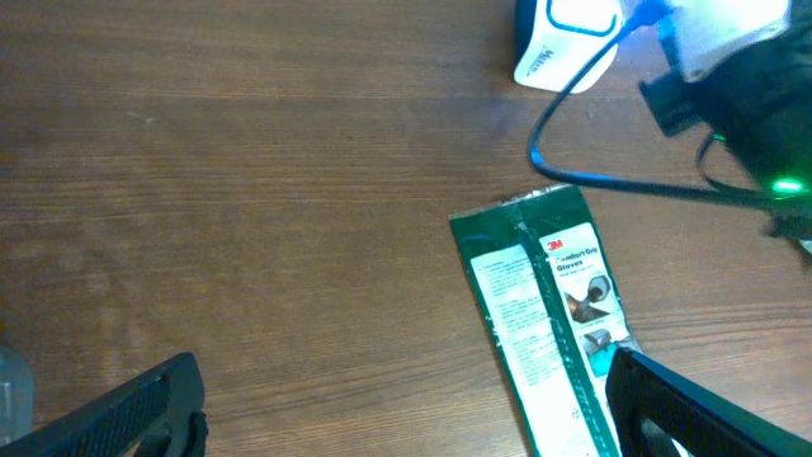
Q: If detections are sorted by top-left-origin y in ascending order, which comes first, the long green packet at (528, 240) or the white barcode scanner?
A: the white barcode scanner
Q: To put the long green packet at (528, 240) dead centre, is aiming the camera a bit more to the right the correct fix?
A: yes
Q: Would shifting the gripper to the right, as the camera sees it, shrink its sideways misalignment with the long green packet at (528, 240)?
A: yes
Q: If an object at the centre and the white barcode scanner were listed from left to right, would the white barcode scanner be listed before or after the centre object?
A: after
Q: Would a small move of the gripper to the camera's right take it farther from the white barcode scanner?
A: no
